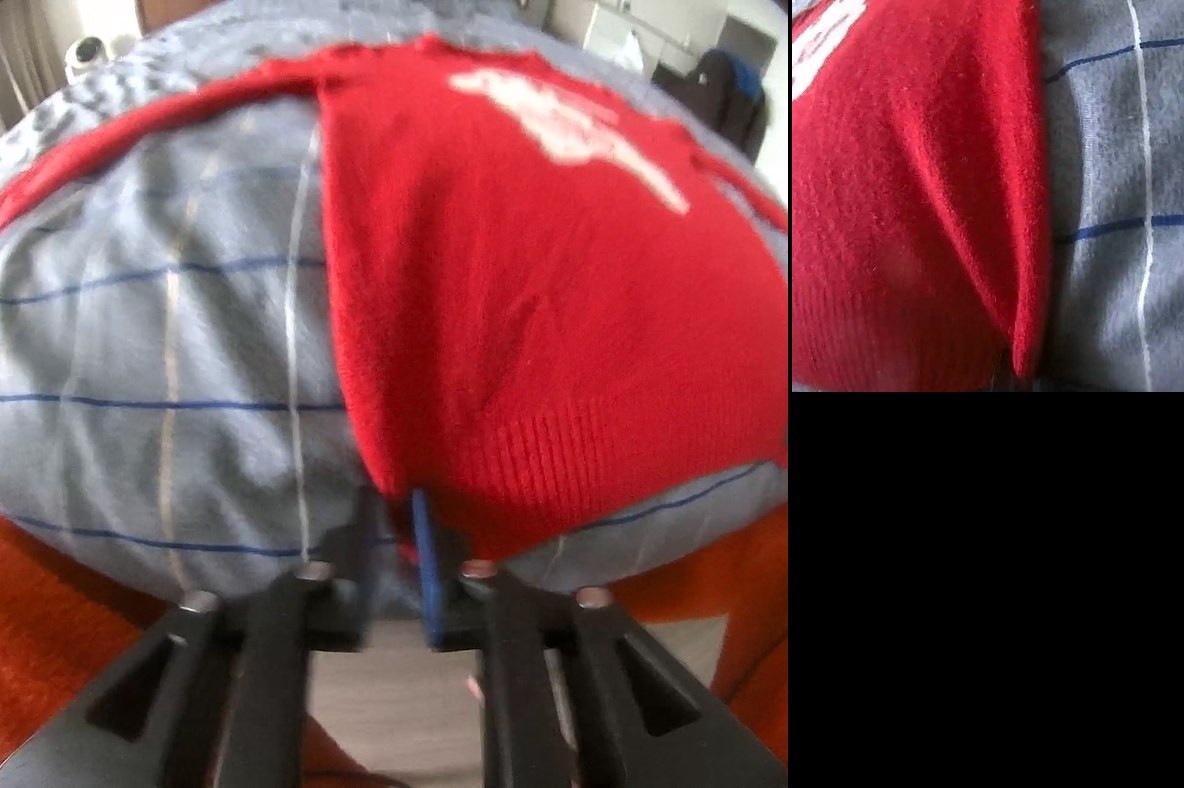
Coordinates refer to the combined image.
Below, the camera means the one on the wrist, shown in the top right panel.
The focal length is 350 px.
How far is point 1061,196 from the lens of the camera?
8.3 cm

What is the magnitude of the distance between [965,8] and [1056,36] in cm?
4.7

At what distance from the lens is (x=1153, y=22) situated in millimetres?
84

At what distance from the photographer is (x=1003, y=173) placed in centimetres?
9.5

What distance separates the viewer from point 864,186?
0.107 metres

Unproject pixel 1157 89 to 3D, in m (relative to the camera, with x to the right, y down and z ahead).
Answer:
(0.039, -0.027, 0.074)

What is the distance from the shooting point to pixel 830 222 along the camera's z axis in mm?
110

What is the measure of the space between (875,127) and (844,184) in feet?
0.071

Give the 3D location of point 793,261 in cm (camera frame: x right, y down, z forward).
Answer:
(-7.3, 2.0, 11.4)

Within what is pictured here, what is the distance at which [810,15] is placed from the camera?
33.7 centimetres

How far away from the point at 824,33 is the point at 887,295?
211mm

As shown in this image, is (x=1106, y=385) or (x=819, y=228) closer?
(x=1106, y=385)

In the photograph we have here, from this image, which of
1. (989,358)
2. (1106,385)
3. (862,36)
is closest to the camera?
(1106,385)

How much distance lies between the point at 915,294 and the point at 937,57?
0.259 feet

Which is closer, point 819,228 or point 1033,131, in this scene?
point 1033,131

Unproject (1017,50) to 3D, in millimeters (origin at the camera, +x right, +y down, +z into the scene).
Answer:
(8, -44, 98)

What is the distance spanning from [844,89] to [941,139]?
0.215 feet

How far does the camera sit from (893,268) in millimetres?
101

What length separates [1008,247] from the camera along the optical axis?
9.3 cm

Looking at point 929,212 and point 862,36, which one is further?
point 862,36

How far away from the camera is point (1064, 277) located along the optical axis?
83 mm

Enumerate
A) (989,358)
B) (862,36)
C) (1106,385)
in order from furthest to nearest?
1. (862,36)
2. (989,358)
3. (1106,385)
